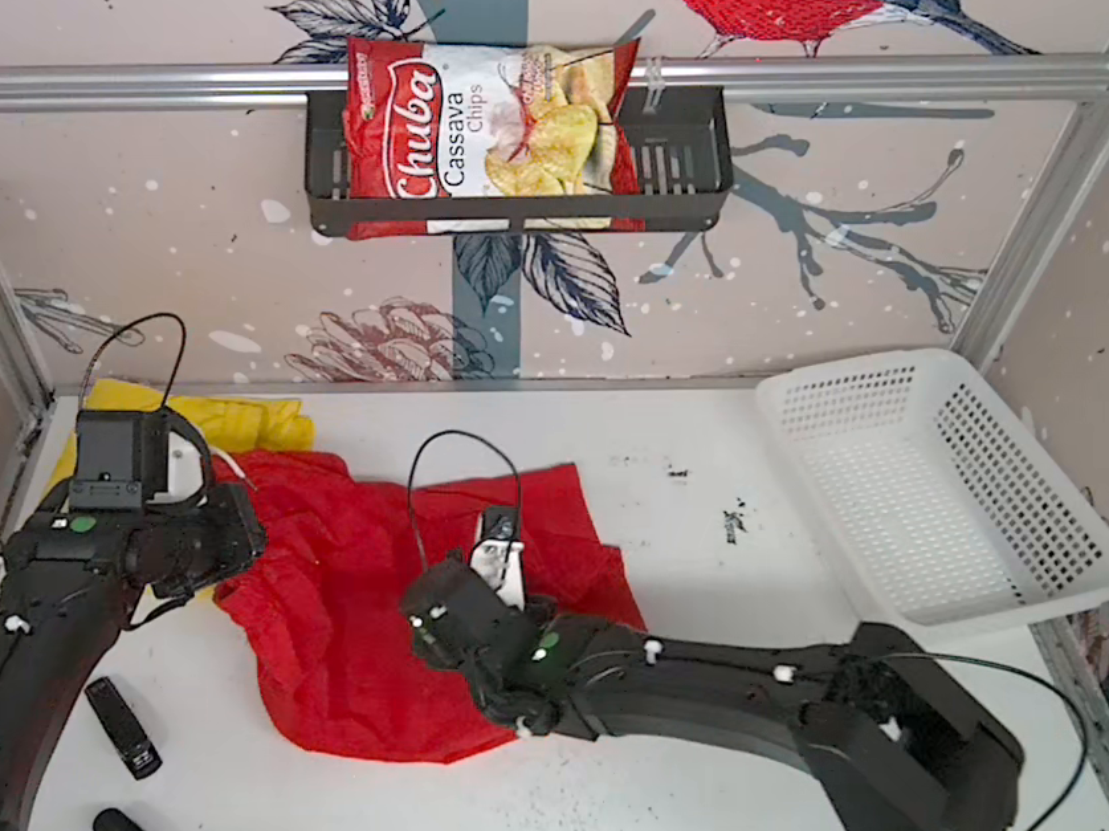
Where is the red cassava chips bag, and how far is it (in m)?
(424, 118), 0.908 m
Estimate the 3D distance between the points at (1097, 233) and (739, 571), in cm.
51.9
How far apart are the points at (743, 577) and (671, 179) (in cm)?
44.9
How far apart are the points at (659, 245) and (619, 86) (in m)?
0.30
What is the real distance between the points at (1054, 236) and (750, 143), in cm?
36.5
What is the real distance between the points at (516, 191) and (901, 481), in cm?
60.1
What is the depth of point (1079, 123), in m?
1.00
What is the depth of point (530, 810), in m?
0.89
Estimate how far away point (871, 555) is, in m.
1.08
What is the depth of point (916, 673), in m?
0.52
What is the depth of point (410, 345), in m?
1.26
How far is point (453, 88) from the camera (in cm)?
88.8
